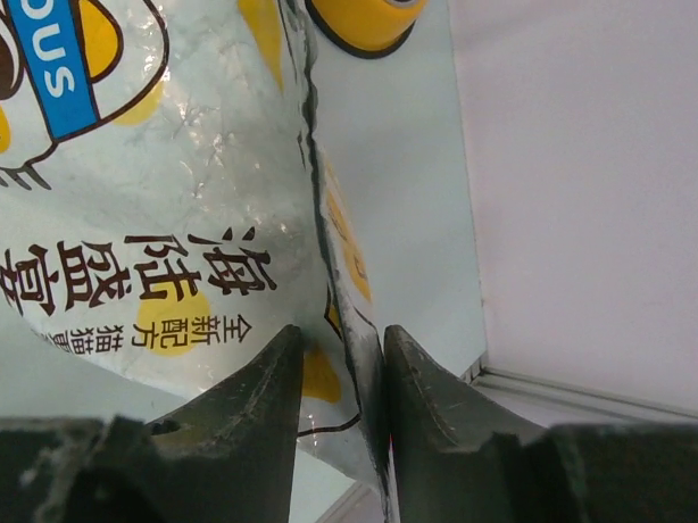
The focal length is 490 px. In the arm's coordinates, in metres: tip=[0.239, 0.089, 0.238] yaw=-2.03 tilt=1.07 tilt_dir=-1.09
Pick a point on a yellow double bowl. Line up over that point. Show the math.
Yellow double bowl: at (367, 25)
Spot straight below the gripper: (75, 280)
Gap right in the picture ≈ 0.258 m
Gap up in the picture ≈ 0.221 m
Picture right, in the arm's axes = (cos(yaw), sin(yaw)) = (cos(-2.03), sin(-2.03)) = (-0.443, -0.896)
Picture up, in the arm's axes = (-sin(yaw), cos(yaw)) = (0.896, -0.443)
Move = gap right × picture right + gap up × picture up = 0.258 × (-0.443, -0.896) + 0.221 × (0.896, -0.443) = (0.084, -0.329) m
Goal = tip + move = (0.239, 0.089) + (0.084, -0.329) = (0.323, -0.240) m
Distance to move = √(0.084² + (-0.329)²) = 0.340 m
Lined up before the move (within 0.02 m)? 0.340 ≥ 0.02, so no
